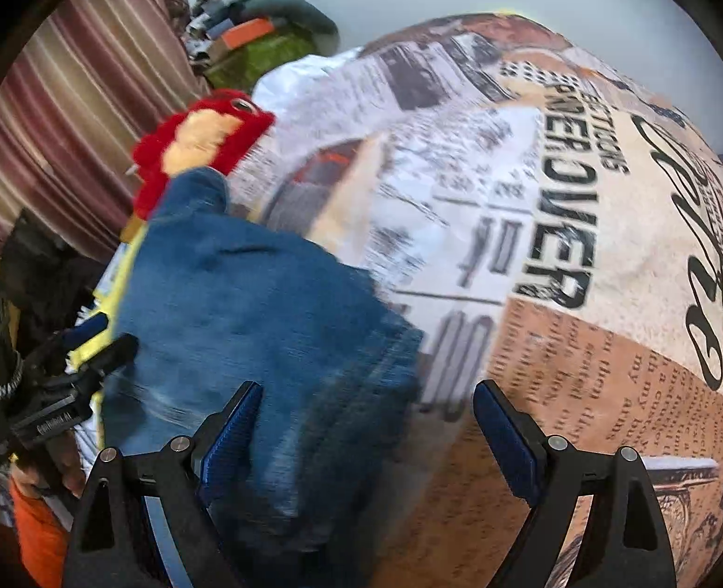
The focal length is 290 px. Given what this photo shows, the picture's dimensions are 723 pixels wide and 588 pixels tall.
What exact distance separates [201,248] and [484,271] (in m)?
0.183

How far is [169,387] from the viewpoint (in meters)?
0.141

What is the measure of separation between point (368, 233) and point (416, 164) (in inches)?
2.73

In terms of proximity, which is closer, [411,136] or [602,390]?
[602,390]

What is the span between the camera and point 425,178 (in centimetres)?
20.3

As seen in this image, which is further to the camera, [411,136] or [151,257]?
[411,136]

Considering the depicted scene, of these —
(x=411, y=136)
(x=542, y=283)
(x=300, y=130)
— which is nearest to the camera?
(x=542, y=283)

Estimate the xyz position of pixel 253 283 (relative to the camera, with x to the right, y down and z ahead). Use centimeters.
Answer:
(-5.3, -0.5, 13.5)

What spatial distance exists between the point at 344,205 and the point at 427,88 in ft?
0.767

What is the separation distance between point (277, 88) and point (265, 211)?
20.73 inches

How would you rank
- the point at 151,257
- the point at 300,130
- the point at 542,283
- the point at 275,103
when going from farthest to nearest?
the point at 275,103
the point at 300,130
the point at 151,257
the point at 542,283

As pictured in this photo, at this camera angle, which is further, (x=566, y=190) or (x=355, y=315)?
(x=566, y=190)

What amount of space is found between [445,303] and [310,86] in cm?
43.0

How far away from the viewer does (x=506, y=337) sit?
134mm

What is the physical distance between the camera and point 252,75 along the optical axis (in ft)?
3.202

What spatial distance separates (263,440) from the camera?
0.306 feet

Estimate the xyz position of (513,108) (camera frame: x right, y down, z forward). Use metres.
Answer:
(0.149, -0.188, 0.213)

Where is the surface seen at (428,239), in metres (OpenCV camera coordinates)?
(0.044, -0.037, 0.186)

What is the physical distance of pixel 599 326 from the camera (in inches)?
4.33

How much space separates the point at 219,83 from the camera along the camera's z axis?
3.487 feet

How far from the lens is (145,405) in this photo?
0.459 ft

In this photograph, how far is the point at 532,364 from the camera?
0.401ft

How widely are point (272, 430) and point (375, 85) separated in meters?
0.415
